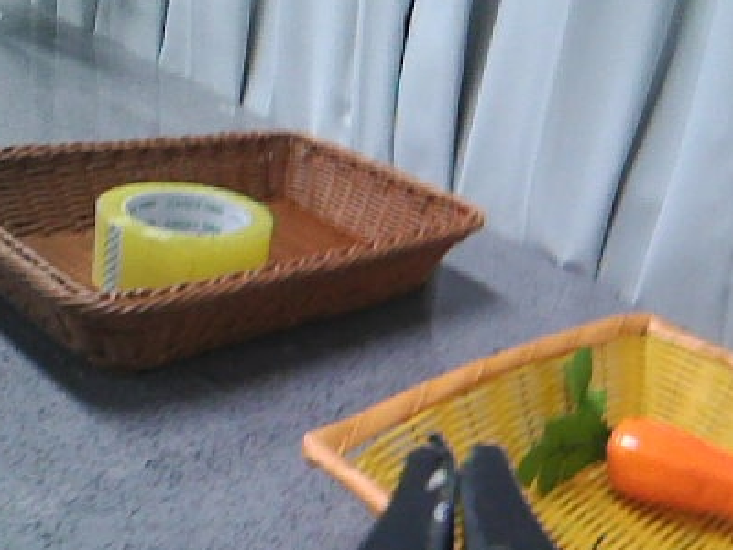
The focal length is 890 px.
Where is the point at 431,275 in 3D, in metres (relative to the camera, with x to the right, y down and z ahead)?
(0.053, 0.001, 0.729)

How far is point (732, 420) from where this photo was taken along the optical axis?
0.51 m

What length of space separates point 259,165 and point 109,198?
20.7 cm

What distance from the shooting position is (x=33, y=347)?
54.0 centimetres

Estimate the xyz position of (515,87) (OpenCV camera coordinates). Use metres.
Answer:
(0.135, -0.170, 0.803)

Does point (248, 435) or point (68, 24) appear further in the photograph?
point (68, 24)

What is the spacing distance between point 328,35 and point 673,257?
0.47m

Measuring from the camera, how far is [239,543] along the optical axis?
41.4 cm

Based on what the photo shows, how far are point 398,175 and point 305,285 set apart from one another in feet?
0.68

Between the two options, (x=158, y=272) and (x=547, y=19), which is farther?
(x=547, y=19)

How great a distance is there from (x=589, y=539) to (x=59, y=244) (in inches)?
16.20

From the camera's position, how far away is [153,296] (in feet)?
1.56

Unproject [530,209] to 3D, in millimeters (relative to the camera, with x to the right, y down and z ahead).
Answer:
(152, -60, 818)

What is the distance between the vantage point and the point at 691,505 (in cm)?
45.3

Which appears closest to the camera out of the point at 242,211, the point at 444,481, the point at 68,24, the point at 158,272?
the point at 444,481

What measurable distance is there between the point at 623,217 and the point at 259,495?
452 mm

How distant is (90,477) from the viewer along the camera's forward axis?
441mm

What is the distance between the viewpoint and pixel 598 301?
0.74 metres

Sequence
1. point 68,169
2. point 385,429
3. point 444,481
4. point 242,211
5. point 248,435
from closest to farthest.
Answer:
point 444,481 → point 385,429 → point 248,435 → point 242,211 → point 68,169

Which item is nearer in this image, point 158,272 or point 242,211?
point 158,272

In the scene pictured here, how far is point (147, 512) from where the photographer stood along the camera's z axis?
16.68 inches

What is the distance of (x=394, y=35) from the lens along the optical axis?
2.957ft

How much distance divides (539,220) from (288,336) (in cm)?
31.6
